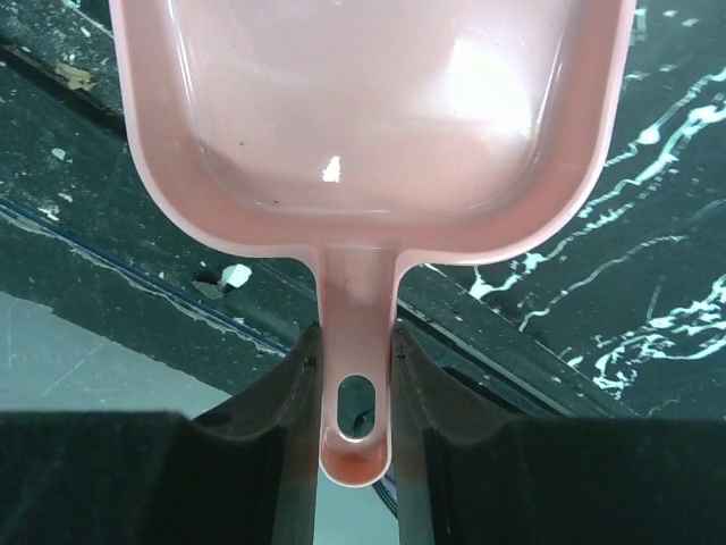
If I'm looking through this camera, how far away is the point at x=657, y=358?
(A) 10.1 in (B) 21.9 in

(A) 10.1 in

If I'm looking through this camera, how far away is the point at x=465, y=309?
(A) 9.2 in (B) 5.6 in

(A) 9.2 in

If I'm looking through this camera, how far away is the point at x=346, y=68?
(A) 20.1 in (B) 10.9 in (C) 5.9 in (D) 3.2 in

(C) 5.9 in

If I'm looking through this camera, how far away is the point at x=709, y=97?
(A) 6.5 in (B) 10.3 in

(A) 6.5 in

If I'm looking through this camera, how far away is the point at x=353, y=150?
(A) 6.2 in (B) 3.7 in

(A) 6.2 in

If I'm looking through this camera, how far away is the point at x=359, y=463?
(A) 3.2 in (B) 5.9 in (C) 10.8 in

(B) 5.9 in

